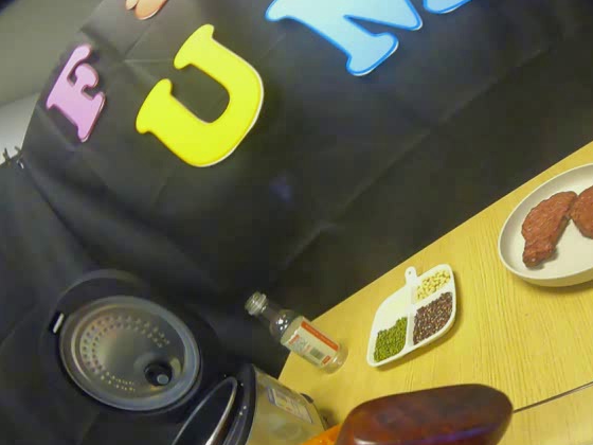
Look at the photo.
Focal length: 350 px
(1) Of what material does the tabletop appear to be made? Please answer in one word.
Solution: Wood
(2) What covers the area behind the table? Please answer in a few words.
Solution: A black cloth backdrop
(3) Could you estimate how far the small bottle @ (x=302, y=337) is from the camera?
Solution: approximately 52.8 cm
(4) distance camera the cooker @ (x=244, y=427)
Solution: approximately 23.9 cm
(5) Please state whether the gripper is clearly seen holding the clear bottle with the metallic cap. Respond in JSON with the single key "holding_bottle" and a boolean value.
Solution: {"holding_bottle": false}
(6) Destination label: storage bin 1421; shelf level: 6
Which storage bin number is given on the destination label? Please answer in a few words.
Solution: Storage bin 1421
